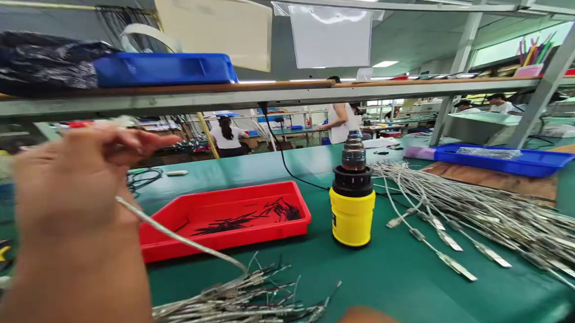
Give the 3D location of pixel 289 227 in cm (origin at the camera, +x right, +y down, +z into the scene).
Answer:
(0.5, 18.1, 31.1)

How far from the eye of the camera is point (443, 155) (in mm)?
696

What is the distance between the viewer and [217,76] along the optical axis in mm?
353

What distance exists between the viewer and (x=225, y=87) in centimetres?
37.1

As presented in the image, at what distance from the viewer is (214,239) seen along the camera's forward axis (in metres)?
0.29

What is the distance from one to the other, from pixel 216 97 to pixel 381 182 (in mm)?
618

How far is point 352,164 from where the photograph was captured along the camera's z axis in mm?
237

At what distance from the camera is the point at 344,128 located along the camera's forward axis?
1521 mm

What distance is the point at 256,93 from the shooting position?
1.271ft

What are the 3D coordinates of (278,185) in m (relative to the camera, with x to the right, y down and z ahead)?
(-0.030, 0.113, 0.525)

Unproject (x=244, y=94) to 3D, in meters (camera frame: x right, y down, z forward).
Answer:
(-0.101, -0.214, 0.378)

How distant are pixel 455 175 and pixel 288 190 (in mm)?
672

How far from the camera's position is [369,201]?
24.3 cm

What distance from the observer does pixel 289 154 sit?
244.1 centimetres
